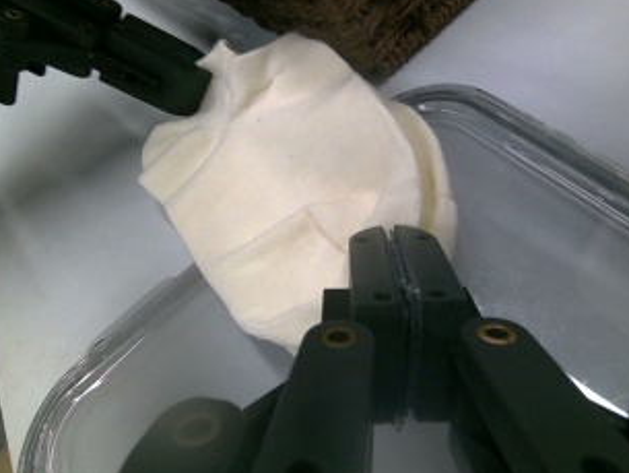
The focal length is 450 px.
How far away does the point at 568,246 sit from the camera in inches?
4.63

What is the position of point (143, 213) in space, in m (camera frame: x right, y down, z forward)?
(-0.075, -0.010, 0.203)

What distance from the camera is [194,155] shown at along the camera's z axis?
0.571ft

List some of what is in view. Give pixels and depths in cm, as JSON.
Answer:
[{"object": "sock", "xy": [293, 164], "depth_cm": 13.1}]

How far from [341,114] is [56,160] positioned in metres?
0.20

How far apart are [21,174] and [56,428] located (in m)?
0.16

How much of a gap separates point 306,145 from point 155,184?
0.08 metres

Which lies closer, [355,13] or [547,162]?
[547,162]

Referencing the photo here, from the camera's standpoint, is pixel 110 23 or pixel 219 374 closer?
pixel 219 374

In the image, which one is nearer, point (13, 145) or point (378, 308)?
point (378, 308)

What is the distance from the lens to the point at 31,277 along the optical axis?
215 millimetres

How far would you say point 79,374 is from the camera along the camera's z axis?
0.551ft

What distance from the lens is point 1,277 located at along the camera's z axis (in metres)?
0.23

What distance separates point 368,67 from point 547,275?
102 millimetres

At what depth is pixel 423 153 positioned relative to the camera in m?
0.11

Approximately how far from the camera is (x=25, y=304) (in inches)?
8.16

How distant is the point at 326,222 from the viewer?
0.12 meters

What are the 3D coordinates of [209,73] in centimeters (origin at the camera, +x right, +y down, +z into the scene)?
(-4.2, -6.6, 18.4)
